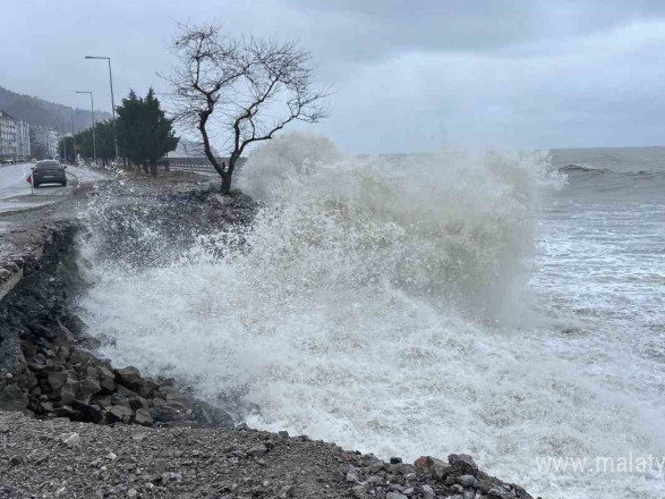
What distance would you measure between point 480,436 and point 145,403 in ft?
10.2

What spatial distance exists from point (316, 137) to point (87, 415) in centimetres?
2318

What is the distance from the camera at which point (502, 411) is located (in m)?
6.31

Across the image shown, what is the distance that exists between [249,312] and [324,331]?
1231 millimetres

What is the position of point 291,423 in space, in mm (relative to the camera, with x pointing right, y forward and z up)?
(-373, 6106, -1593)

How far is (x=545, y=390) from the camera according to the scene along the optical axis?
6.87 meters

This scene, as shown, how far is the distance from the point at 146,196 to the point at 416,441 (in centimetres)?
1682

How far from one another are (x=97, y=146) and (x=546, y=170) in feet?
229

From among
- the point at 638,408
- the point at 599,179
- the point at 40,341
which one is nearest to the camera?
the point at 638,408

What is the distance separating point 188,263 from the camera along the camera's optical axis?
11.4m

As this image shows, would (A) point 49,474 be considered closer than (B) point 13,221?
Yes

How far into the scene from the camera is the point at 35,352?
749 cm

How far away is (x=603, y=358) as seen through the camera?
8213mm

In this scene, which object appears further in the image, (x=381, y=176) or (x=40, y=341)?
(x=381, y=176)

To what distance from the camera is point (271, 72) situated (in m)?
22.8

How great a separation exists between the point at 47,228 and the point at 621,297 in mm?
10617

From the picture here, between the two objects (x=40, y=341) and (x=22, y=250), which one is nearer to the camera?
(x=40, y=341)

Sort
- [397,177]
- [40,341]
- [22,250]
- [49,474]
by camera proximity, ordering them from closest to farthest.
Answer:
[49,474], [40,341], [22,250], [397,177]

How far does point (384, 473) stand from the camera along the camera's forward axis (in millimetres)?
3950

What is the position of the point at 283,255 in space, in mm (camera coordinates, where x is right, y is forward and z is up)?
(-828, 11330, -105)

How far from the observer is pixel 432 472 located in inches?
160

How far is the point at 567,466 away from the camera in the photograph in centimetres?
531

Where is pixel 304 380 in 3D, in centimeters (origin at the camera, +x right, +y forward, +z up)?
(-30, 704, -138)
